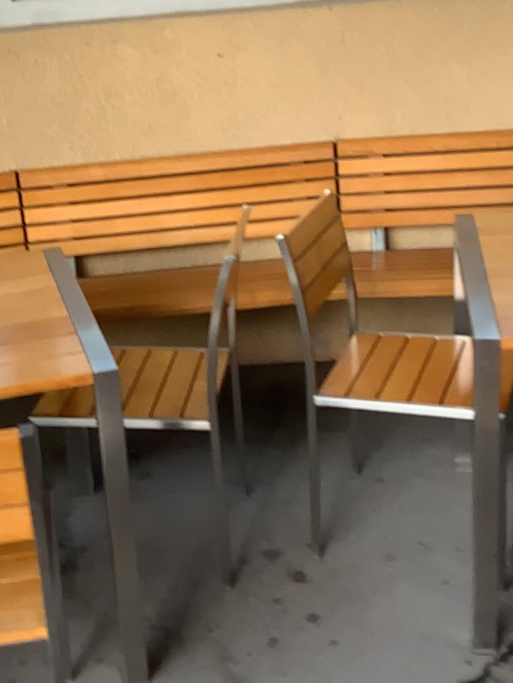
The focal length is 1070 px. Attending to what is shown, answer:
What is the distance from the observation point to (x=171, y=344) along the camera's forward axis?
3613 mm

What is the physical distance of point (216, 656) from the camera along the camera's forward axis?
2.42 metres

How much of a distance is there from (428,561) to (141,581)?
71 centimetres

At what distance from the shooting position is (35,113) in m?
3.48

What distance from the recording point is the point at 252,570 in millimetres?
2709

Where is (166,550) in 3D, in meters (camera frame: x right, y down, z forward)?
(-0.23, 0.54, 2.80)

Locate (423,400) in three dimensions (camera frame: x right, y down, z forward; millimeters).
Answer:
(391, 135, 2580)

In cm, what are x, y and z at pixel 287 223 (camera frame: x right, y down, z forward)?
(11, -40, 363)

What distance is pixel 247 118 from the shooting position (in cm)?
360

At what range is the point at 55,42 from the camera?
3.43 metres

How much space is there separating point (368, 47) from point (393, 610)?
1.88m

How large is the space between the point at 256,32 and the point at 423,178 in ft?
2.44

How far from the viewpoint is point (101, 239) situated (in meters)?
3.56

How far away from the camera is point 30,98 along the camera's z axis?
11.4 ft

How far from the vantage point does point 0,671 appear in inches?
92.9
